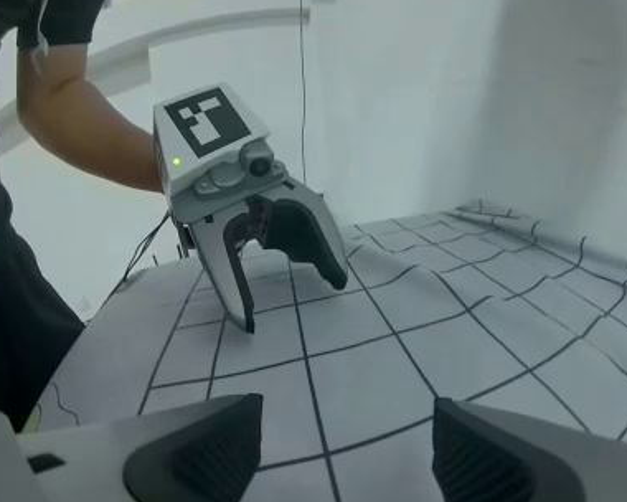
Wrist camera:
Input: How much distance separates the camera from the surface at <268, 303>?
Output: About 234 mm from the camera.
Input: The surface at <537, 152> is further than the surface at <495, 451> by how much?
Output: It's 227 mm deeper.
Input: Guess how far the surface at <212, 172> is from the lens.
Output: Approximately 200 mm.
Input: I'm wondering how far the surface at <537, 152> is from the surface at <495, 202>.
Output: Best guess: 111 mm.
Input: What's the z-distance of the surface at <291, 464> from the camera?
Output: Depth: 97 mm.
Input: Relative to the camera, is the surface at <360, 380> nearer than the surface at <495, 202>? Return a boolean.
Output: True
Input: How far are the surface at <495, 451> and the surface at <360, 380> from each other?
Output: Just about 106 mm.
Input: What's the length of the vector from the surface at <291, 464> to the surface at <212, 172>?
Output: Just about 209 mm.
